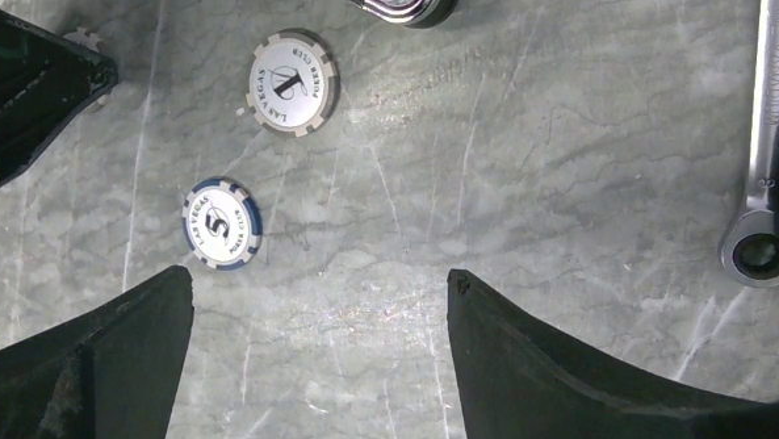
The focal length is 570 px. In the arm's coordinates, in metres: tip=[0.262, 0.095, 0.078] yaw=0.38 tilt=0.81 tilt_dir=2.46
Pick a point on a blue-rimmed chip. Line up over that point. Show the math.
Blue-rimmed chip: pixel (222, 220)
Spot straight below the gripper: (410, 226)
Gap right in the picture ≈ -0.084 m
Gap up in the picture ≈ -0.004 m
Picture right, in the arm's axes = (cos(yaw), sin(yaw)) = (cos(0.38), sin(0.38)) = (0.929, 0.371)
Picture up, in the arm's axes = (-sin(yaw), cos(yaw)) = (-0.371, 0.929)
Move = gap right × picture right + gap up × picture up = -0.084 × (0.929, 0.371) + (-0.004) × (-0.371, 0.929) = (-0.077, -0.035) m
New position = tip + move = (0.262, 0.095) + (-0.077, -0.035) = (0.185, 0.060) m
Distance to move = √((-0.077)² + (-0.035)²) = 0.085 m
Lined up before the move (within 0.02 m)? 0.085 ≥ 0.02, so no
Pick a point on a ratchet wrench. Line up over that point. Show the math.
Ratchet wrench: pixel (756, 250)
Spot straight below the gripper: (410, 226)
Gap right in the picture ≈ 0.104 m
Gap up in the picture ≈ 0.002 m
Picture right, in the arm's axes = (cos(yaw), sin(yaw)) = (cos(0.38), sin(0.38)) = (0.929, 0.371)
Picture up, in the arm's axes = (-sin(yaw), cos(yaw)) = (-0.371, 0.929)
Move = gap right × picture right + gap up × picture up = 0.104 × (0.929, 0.371) + 0.002 × (-0.371, 0.929) = (0.096, 0.040) m
New position = tip + move = (0.262, 0.095) + (0.096, 0.040) = (0.358, 0.135) m
Distance to move = √(0.096² + 0.040²) = 0.104 m
Lined up before the move (within 0.02 m)? 0.104 ≥ 0.02, so no
